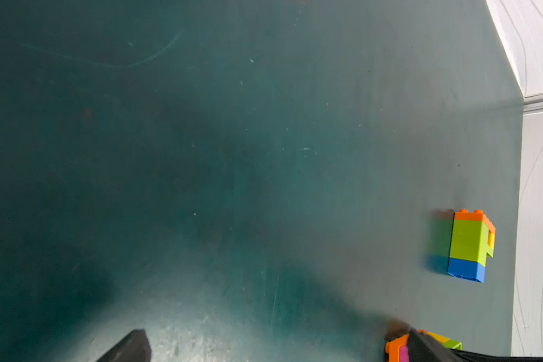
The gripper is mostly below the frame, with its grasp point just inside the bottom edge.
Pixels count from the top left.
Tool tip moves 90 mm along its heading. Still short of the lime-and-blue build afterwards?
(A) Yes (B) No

A

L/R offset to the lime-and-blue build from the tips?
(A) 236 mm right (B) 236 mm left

A

